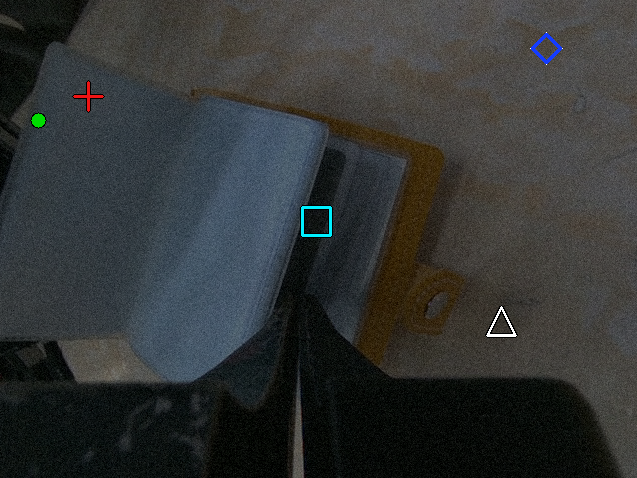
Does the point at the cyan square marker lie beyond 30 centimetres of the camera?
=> no
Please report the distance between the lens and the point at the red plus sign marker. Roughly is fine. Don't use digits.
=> twelve centimetres
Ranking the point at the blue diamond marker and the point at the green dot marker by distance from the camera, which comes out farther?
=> the point at the blue diamond marker
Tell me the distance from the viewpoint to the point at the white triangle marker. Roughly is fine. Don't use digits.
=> fifteen centimetres
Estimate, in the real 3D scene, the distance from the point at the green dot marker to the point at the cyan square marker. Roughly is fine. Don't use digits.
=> nine centimetres
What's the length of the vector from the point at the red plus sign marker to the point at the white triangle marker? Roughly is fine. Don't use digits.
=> fifteen centimetres
